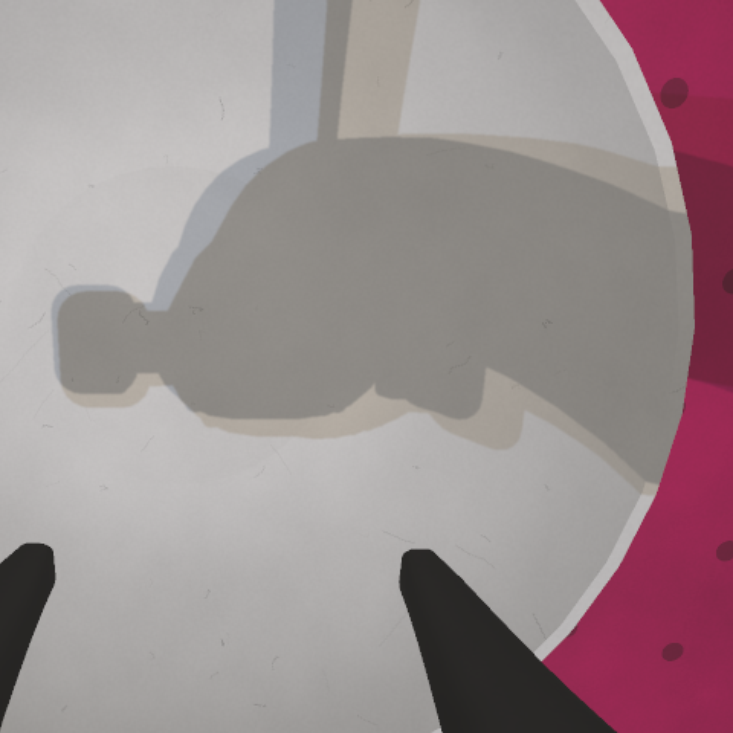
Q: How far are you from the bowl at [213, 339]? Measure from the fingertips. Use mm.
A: The fingertips are 66 millimeters from the bowl at [213, 339].
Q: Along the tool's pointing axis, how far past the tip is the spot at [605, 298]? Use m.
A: Estimated 0.034 meters.
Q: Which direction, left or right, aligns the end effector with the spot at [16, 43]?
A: Should be left.
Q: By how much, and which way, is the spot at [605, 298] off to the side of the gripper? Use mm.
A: 76 millimeters right.
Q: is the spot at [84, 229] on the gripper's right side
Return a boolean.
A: false
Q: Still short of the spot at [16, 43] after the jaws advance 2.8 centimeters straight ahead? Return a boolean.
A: true
